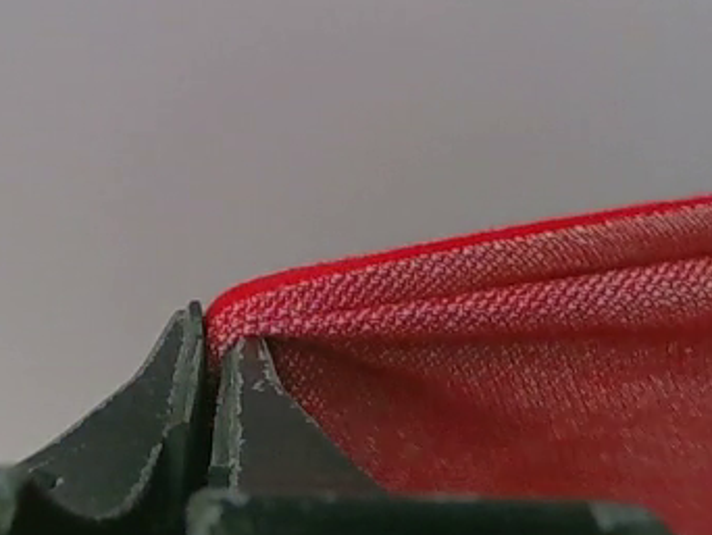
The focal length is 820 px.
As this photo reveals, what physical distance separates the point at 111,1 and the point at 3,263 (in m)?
0.091

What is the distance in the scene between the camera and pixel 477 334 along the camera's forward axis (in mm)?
161

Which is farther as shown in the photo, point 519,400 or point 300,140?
point 300,140

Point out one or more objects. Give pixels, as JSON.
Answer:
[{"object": "pillowcase", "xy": [631, 379]}]

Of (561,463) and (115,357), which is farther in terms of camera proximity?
(115,357)

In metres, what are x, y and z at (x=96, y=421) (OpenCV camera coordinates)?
(-0.030, 0.018, 0.091)

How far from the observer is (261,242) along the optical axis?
1.036ft

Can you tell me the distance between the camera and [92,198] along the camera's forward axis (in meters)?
0.257

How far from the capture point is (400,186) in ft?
1.132

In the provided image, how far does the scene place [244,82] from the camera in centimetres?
26.7

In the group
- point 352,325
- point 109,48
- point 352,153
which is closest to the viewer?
point 352,325

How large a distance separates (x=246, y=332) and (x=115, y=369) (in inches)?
7.66

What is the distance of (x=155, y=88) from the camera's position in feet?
0.812

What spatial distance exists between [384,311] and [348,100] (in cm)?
16.9

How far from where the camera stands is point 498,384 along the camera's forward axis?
17.7 cm

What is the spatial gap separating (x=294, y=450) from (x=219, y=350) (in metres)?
0.041

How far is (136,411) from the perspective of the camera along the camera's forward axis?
0.310ft

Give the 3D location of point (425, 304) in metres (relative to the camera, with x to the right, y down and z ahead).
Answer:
(0.012, 0.007, 0.149)
